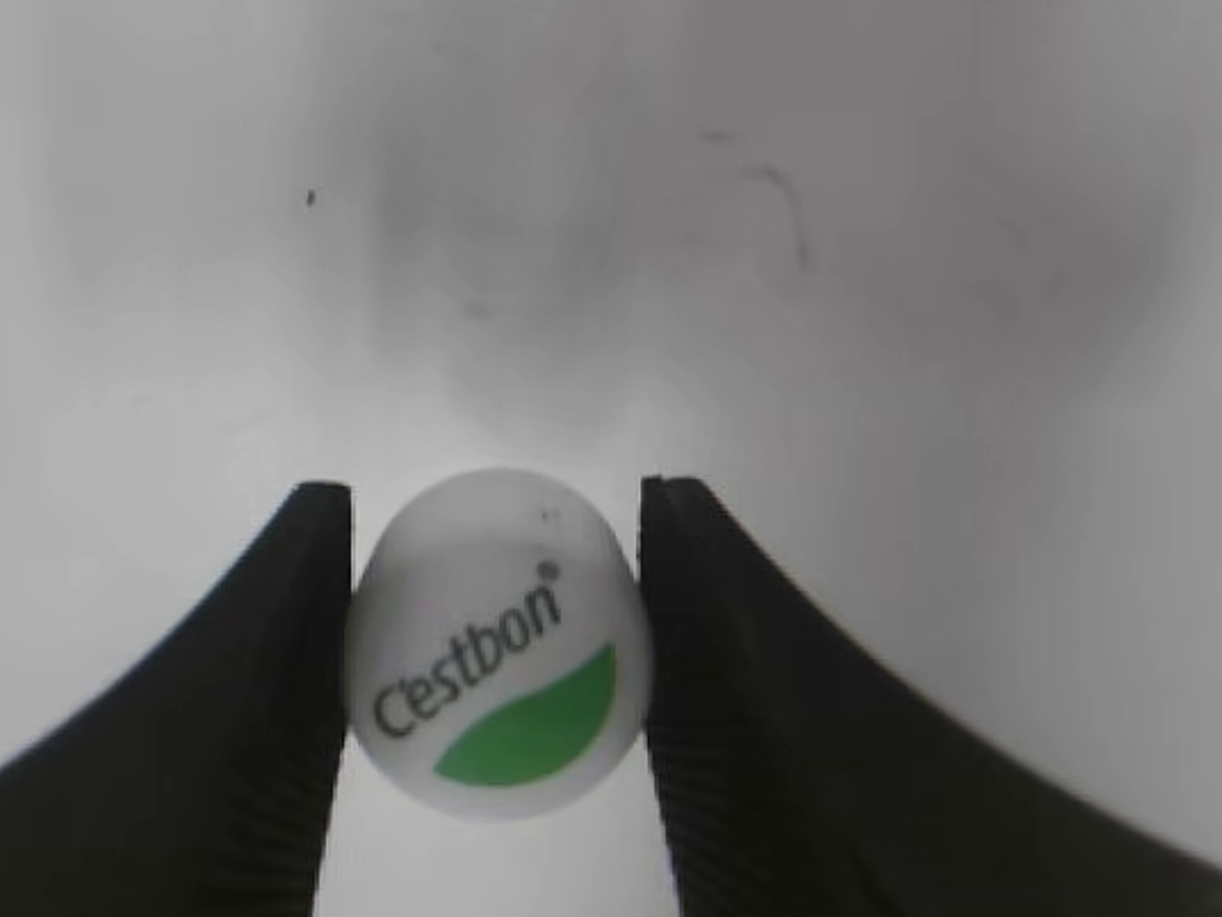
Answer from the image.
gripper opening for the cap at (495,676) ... 3 centimeters
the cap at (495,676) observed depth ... 10 centimeters
